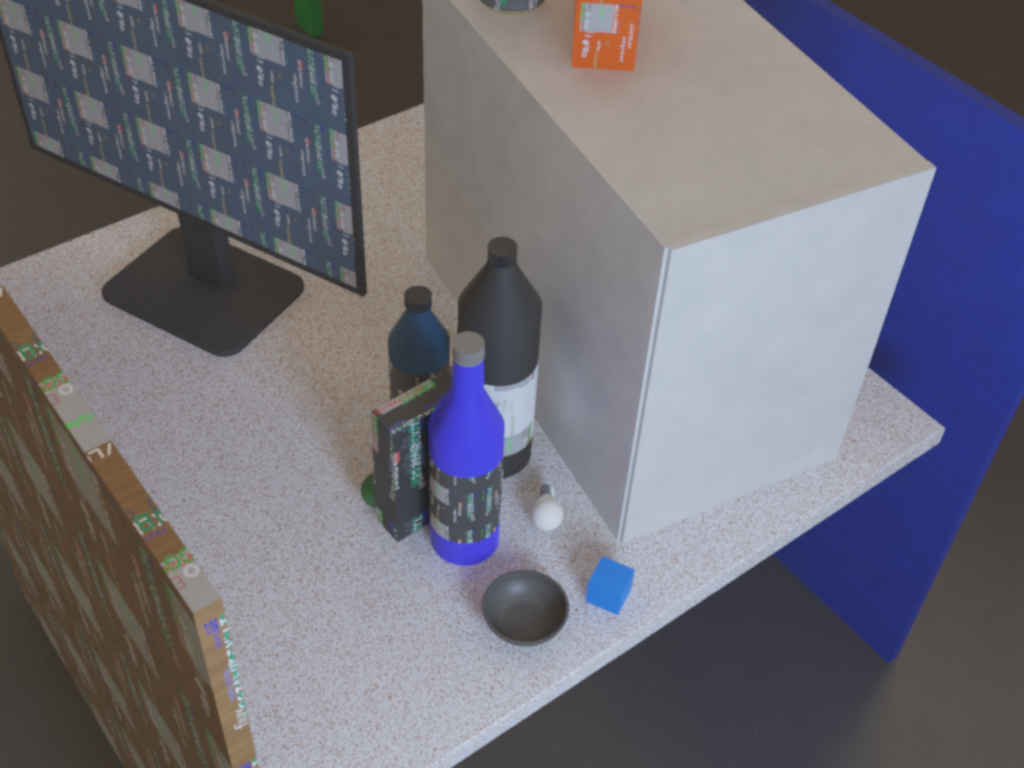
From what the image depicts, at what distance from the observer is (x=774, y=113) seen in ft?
4.123

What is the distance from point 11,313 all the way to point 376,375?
24.38 inches

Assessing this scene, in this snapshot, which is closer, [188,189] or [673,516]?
[673,516]

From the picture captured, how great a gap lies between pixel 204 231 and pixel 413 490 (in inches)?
18.43

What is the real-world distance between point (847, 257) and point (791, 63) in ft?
0.736

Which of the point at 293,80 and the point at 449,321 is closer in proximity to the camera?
the point at 293,80

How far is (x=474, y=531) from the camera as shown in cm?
134.6

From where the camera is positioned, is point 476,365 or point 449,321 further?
point 449,321

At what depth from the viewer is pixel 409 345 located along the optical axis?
138.0 cm

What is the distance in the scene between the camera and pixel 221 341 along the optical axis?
5.224 ft

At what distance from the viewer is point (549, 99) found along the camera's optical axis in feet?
4.129

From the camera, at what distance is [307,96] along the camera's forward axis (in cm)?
132.4

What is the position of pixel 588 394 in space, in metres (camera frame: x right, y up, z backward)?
(0.081, -0.011, -1.365)

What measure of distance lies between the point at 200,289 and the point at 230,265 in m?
0.051

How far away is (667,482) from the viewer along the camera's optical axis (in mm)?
1372

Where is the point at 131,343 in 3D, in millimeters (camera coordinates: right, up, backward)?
(-472, 50, -1598)

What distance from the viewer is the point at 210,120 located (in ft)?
4.697
